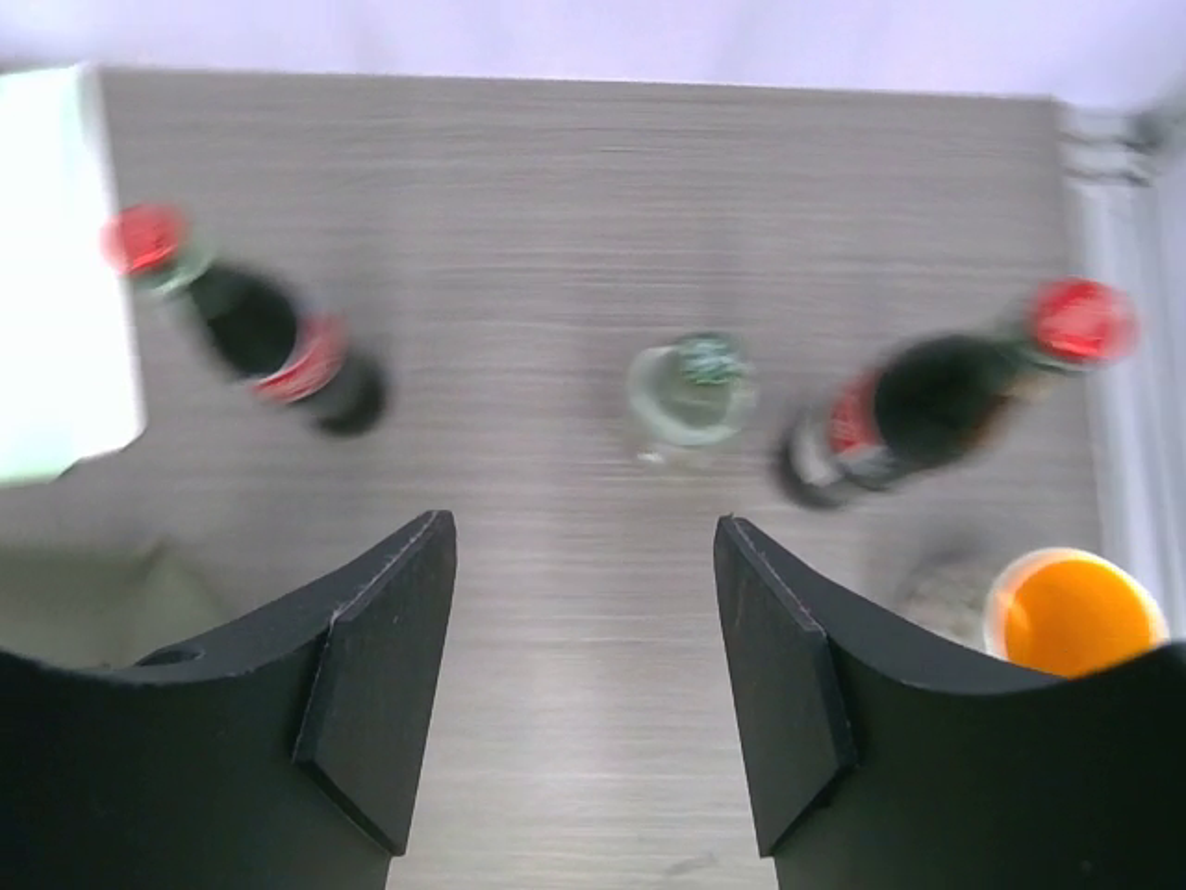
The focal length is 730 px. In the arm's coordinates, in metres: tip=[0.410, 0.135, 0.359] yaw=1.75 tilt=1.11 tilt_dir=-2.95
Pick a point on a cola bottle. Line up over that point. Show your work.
Cola bottle: at (929, 406)
Spot straight below the gripper: (599, 594)
Offset right in the image ≈ 0.137 m
Offset up in the image ≈ 0.069 m
Image right, in the arm's axes = (cos(yaw), sin(yaw)) = (cos(1.75), sin(1.75)) = (-0.178, 0.984)
Image up, in the arm's axes = (-sin(yaw), cos(yaw)) = (-0.984, -0.178)
Move = offset right · image right + offset up · image up = 0.137 · (-0.178, 0.984) + 0.069 · (-0.984, -0.178) = (-0.092, 0.123) m
Target = tip + move = (0.410, 0.135) + (-0.092, 0.123) = (0.318, 0.258) m
Length of the move = √((-0.092)² + 0.123²) = 0.154 m
Lined up to begin with (within 0.02 m)? 0.154 ≥ 0.02, so no
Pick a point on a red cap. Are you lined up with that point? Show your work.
Red cap: at (145, 236)
Spot straight below the gripper: (599, 594)
Offset right in the image ≈ -0.167 m
Offset up in the image ≈ 0.119 m
Image right, in the arm's axes = (cos(yaw), sin(yaw)) = (cos(1.75), sin(1.75)) = (-0.178, 0.984)
Image up, in the arm's axes = (-sin(yaw), cos(yaw)) = (-0.984, -0.178)
Move = offset right · image right + offset up · image up = -0.167 · (-0.178, 0.984) + 0.119 · (-0.984, -0.178) = (-0.087, -0.186) m
Target = tip + move = (0.410, 0.135) + (-0.087, -0.186) = (0.323, -0.051) m
Length of the move = √((-0.087)² + (-0.186)²) = 0.205 m
Lined up (within 0.02 m)? 0.205 ≥ 0.02, so no
